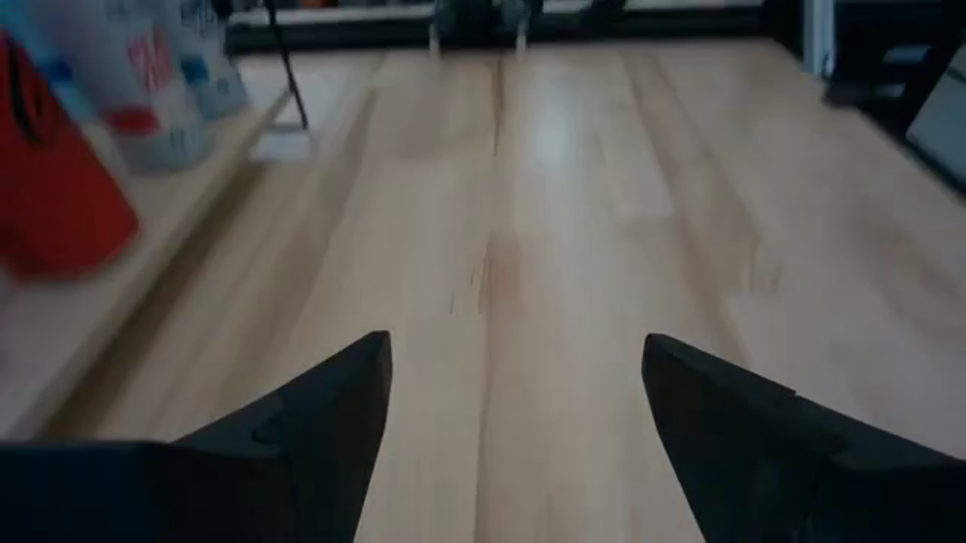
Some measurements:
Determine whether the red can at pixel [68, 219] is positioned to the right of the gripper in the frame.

no

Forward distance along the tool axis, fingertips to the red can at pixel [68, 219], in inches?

5.3 inches

